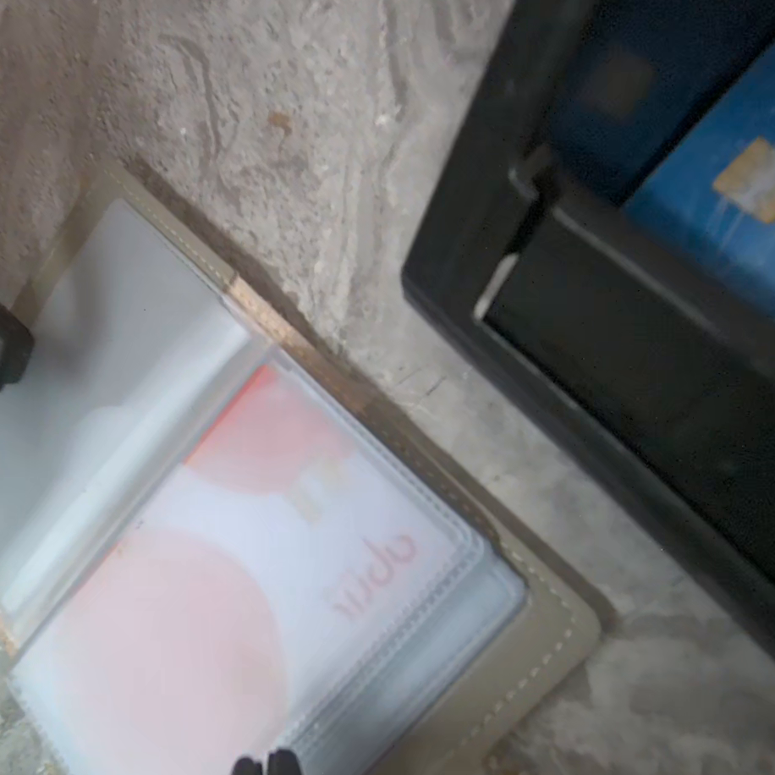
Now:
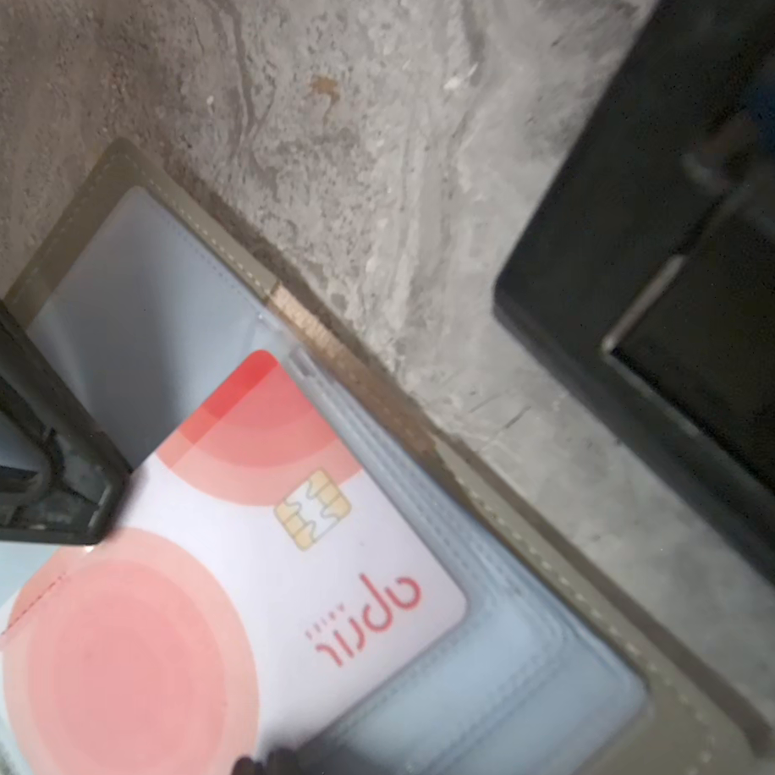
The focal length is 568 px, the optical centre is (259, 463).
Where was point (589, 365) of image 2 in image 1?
[467, 330]
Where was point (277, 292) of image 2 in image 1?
[235, 282]
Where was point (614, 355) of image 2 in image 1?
[484, 321]
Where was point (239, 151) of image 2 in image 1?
[208, 173]
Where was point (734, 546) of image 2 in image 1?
[572, 457]
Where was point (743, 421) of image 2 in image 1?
[568, 362]
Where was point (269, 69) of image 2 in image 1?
[233, 106]
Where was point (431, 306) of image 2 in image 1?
[368, 299]
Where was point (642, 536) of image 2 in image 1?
[531, 475]
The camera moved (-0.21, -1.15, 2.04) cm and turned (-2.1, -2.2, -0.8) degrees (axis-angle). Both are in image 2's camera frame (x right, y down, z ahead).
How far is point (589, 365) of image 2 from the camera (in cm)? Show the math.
Match in image 1: (467, 330)
Lens distortion: small, but non-square pixels can throw off triangulation
Depth by eye ≈ 6.5 cm
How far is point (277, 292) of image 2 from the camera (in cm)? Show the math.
Match in image 1: (235, 282)
Lens distortion: small, but non-square pixels can throw off triangulation
Depth by eye ≈ 11.3 cm
